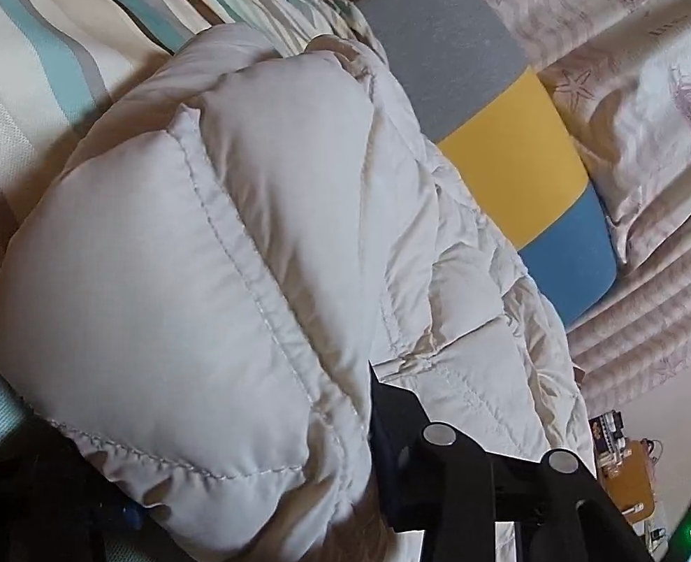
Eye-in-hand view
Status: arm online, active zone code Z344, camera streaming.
Query: How far from the camera would you say the white quilted padded garment at column 208, row 270 is?
Result: 7.5 centimeters.
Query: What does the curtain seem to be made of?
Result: Thin fabric
Query: If I'm looking through this camera, how far away is point column 499, row 126?
Result: 98.2 centimeters.
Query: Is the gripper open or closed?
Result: I can't tell for sure, because the ends of its jaws are hidden by the white padded item.
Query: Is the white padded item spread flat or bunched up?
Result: It is bunched up.
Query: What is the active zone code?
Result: Z344
